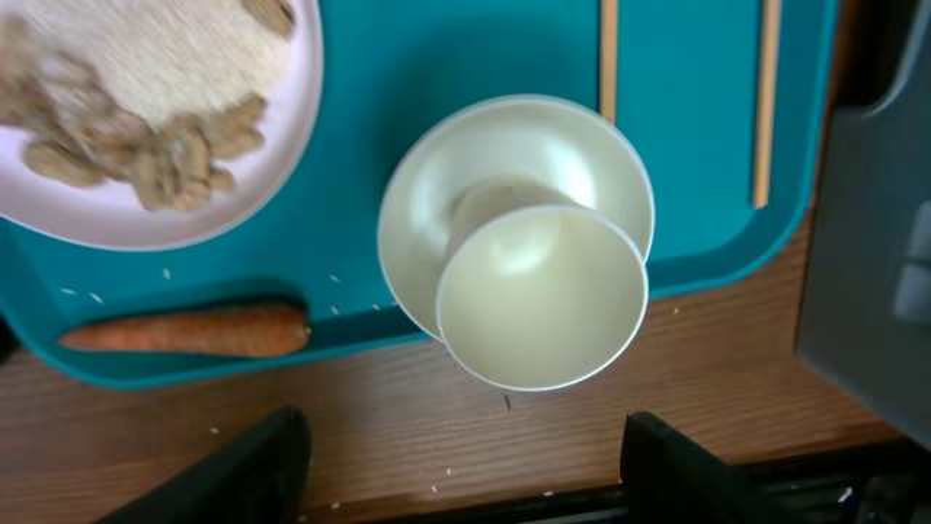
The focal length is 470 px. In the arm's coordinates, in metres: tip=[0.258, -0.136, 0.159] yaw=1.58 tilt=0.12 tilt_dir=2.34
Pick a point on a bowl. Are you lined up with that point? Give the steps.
Bowl: at (95, 217)
Spot straight below the gripper: (439, 231)
Error right in the image ≈ -0.161 m
Error up in the image ≈ 0.004 m
Image right, in the arm's axes = (cos(yaw), sin(yaw)) = (cos(1.58), sin(1.58)) = (-0.009, 1.000)
Image up, in the arm's axes = (-sin(yaw), cos(yaw)) = (-1.000, -0.009)
Move = error right × image right + error up × image up = -0.161 × (-0.009, 1.000) + 0.004 × (-1.000, -0.009) = (-0.003, -0.161) m
Target = tip + move = (0.258, -0.136) + (-0.003, -0.161) = (0.255, -0.297) m
Distance to move = √((-0.003)² + (-0.161)²) = 0.161 m
Lined up (within 0.02 m)? 0.161 ≥ 0.02, so no
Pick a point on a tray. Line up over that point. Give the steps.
Tray: at (425, 56)
Spot straight below the gripper: (439, 231)
Error right in the image ≈ -0.005 m
Error up in the image ≈ 0.076 m
Image right, in the arm's axes = (cos(yaw), sin(yaw)) = (cos(1.58), sin(1.58)) = (-0.009, 1.000)
Image up, in the arm's axes = (-sin(yaw), cos(yaw)) = (-1.000, -0.009)
Move = error right × image right + error up × image up = -0.005 × (-0.009, 1.000) + 0.076 × (-1.000, -0.009) = (-0.076, -0.006) m
Target = tip + move = (0.258, -0.136) + (-0.076, -0.006) = (0.182, -0.142) m
Distance to move = √((-0.076)² + (-0.006)²) = 0.076 m
Lined up before moving (within 0.02 m)? 0.076 ≥ 0.02, so no
